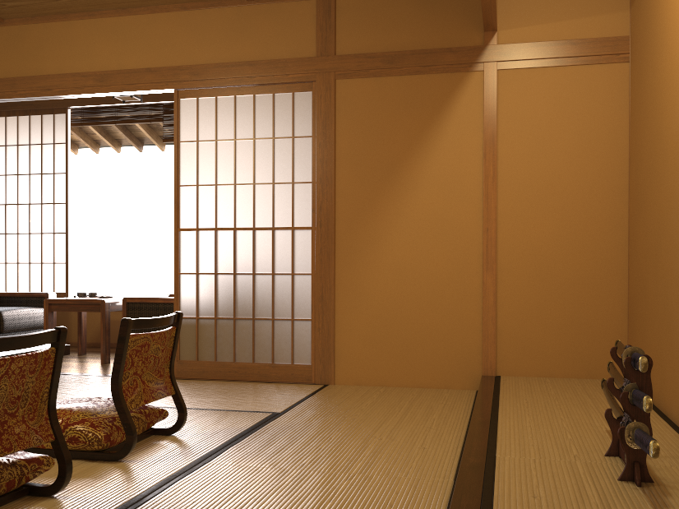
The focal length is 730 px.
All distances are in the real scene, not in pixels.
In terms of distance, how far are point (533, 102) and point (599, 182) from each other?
0.61 metres

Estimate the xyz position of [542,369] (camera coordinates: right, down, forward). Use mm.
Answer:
(1208, 687, 4334)

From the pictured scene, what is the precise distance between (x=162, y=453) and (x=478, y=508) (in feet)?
4.67

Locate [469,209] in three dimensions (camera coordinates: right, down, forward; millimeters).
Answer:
(793, -274, 4453)

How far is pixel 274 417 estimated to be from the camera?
3.58 m

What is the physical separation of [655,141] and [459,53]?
1.42m

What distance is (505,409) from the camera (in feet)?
10.9

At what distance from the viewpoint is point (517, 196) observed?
439 centimetres

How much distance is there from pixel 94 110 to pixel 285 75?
9.90 ft

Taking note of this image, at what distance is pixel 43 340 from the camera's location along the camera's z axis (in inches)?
87.1

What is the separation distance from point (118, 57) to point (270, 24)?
109 centimetres

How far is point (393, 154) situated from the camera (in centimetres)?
457

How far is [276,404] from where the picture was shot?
391cm

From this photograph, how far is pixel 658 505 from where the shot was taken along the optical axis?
1.95 metres

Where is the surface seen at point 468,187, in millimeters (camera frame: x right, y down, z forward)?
(783, -409, 4456)

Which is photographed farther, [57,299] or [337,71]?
[57,299]

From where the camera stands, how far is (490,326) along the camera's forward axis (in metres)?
4.40

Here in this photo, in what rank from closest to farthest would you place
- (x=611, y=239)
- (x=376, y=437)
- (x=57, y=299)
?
(x=376, y=437) → (x=611, y=239) → (x=57, y=299)

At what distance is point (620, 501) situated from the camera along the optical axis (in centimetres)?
199

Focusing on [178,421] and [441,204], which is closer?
[178,421]

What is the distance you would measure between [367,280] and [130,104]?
3.50 meters

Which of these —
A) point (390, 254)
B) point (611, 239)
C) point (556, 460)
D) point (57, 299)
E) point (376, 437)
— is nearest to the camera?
point (556, 460)
